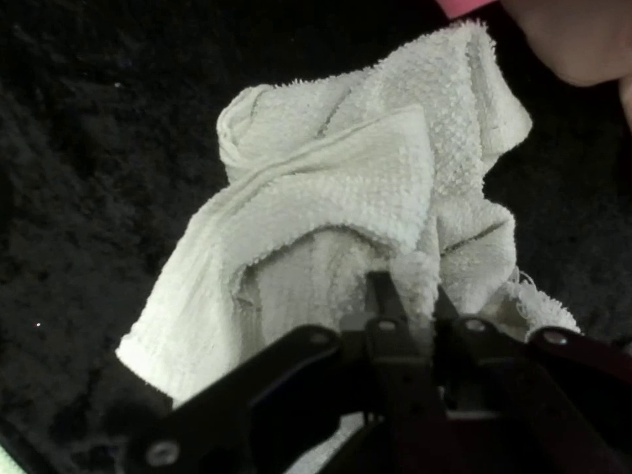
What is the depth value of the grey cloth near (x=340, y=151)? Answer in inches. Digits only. 7.2
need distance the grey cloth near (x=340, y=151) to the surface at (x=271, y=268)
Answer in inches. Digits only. 2.0
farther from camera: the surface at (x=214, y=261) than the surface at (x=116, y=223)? no
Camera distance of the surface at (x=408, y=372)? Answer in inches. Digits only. 3.9
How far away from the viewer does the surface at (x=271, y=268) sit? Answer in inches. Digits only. 7.2
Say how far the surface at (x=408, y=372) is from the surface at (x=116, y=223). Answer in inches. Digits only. 6.5
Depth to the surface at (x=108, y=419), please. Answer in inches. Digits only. 8.9
